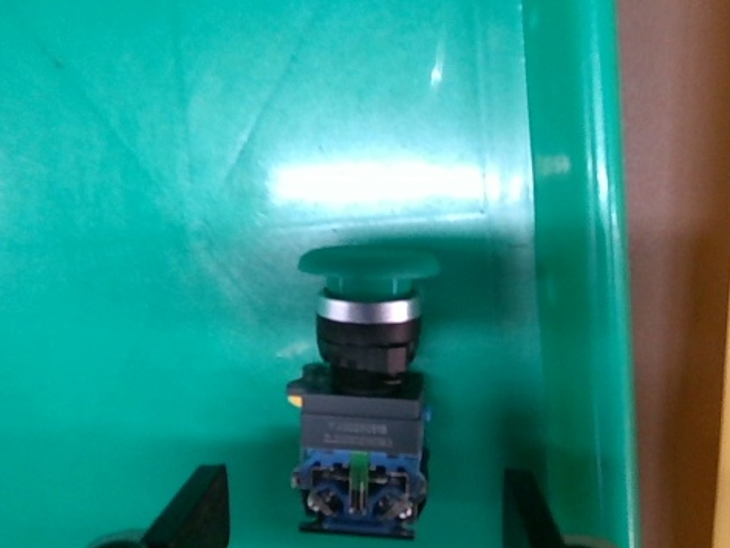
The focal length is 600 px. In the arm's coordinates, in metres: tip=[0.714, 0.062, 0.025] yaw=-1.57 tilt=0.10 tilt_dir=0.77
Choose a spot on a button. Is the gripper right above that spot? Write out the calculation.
Button: at (362, 400)
Going straight down, the gripper lands at: (369, 494)
Offset right in the picture ≈ -0.001 m
Offset up in the picture ≈ 0.026 m
Picture right, in the arm's axes = (cos(yaw), sin(yaw)) = (cos(-1.57), sin(-1.57)) = (0.001, -1.000)
Picture up, in the arm's axes = (-sin(yaw), cos(yaw)) = (1.000, 0.001)
Move = offset right × picture right + offset up × picture up = -0.001 × (0.001, -1.000) + 0.026 × (1.000, 0.001) = (0.026, 0.001) m
Goal = tip + move = (0.714, 0.062) + (0.026, 0.001) = (0.740, 0.063) m
Length of the move = √(0.026² + 0.001²) = 0.026 m
Lined up (within 0.02 m)? 0.026 ≥ 0.02, so no
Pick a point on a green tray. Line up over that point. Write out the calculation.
Green tray: at (143, 135)
Going straight down, the gripper lands at: (369, 494)
Offset right in the picture ≈ -0.074 m
Offset up in the picture ≈ 0.104 m
Picture right, in the arm's axes = (cos(yaw), sin(yaw)) = (cos(-1.57), sin(-1.57)) = (0.001, -1.000)
Picture up, in the arm's axes = (-sin(yaw), cos(yaw)) = (1.000, 0.001)
Move = offset right × picture right + offset up × picture up = -0.074 × (0.001, -1.000) + 0.104 × (1.000, 0.001) = (0.104, 0.074) m
Goal = tip + move = (0.714, 0.062) + (0.104, 0.074) = (0.818, 0.136) m
Length of the move = √(0.104² + 0.074²) = 0.128 m
Already lined up (within 0.02 m)? 0.128 ≥ 0.02, so no
